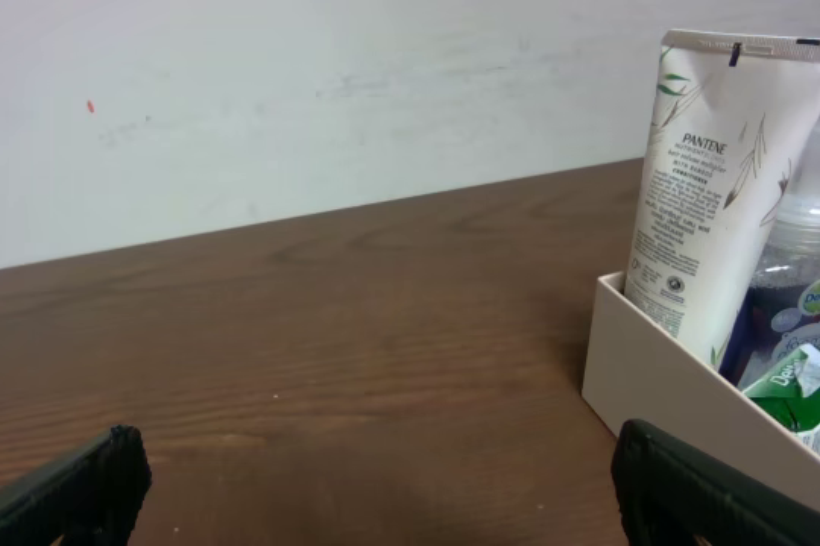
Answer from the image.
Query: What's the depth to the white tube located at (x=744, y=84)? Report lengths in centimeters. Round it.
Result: 19
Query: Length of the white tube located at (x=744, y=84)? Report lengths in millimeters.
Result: 124
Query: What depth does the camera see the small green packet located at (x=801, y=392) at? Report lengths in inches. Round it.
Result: 8
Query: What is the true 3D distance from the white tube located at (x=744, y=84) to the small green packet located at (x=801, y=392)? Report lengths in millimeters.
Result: 135
